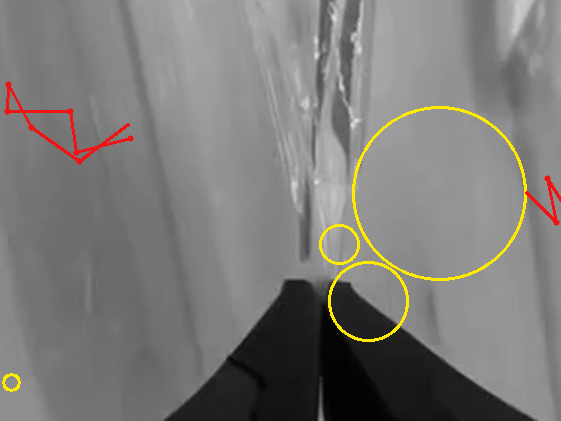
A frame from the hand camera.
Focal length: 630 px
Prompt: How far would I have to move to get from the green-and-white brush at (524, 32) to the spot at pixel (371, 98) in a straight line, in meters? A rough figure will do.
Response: 0.04

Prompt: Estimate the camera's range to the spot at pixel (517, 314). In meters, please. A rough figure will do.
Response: 0.15

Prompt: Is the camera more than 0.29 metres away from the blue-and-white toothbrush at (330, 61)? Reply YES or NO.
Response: NO

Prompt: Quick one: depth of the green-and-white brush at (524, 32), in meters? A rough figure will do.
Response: 0.14

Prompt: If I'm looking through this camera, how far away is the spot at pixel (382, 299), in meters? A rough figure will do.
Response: 0.14

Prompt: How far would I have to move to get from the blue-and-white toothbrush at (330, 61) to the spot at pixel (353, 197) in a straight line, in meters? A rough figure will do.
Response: 0.03

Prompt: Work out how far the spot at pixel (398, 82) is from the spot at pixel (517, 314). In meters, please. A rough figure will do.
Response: 0.06

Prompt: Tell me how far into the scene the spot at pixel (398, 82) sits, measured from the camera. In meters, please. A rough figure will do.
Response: 0.14

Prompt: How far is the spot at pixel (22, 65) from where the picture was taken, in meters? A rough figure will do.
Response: 0.13

